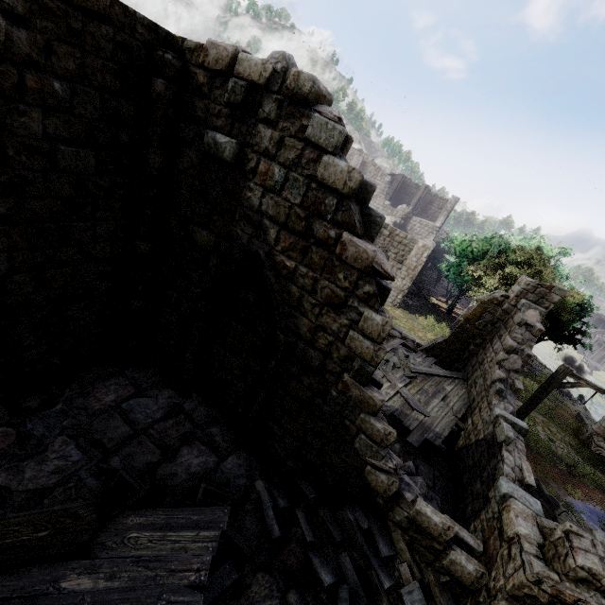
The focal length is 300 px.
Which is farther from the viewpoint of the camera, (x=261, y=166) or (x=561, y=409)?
(x=561, y=409)

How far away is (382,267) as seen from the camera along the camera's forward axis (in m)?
4.68

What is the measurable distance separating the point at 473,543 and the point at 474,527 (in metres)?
1.59

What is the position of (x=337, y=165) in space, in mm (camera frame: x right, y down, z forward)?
(519, -2000, 4430)

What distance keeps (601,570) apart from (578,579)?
33 cm

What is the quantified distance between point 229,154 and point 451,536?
7.33 meters

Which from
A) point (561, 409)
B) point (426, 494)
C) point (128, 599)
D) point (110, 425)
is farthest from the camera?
point (561, 409)

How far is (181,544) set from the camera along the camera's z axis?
430cm

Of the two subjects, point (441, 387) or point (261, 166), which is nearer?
point (261, 166)

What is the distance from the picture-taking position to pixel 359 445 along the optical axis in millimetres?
5488

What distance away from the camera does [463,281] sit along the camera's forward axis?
32625mm

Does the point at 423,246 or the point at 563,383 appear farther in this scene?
the point at 423,246

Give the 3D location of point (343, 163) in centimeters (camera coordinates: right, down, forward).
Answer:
(60, -204, 442)

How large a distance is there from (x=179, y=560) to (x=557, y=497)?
14692 mm

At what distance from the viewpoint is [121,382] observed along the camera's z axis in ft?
23.1

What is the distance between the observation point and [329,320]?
5.17 metres

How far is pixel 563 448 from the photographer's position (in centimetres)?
1576

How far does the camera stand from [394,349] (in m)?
13.4

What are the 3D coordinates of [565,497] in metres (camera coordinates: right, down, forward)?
(10.63, 7.88, 12.21)

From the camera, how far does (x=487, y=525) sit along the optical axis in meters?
6.26

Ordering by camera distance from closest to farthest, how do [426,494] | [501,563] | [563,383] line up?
[501,563] < [426,494] < [563,383]

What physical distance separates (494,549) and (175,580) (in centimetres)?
511

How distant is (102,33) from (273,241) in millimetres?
3703
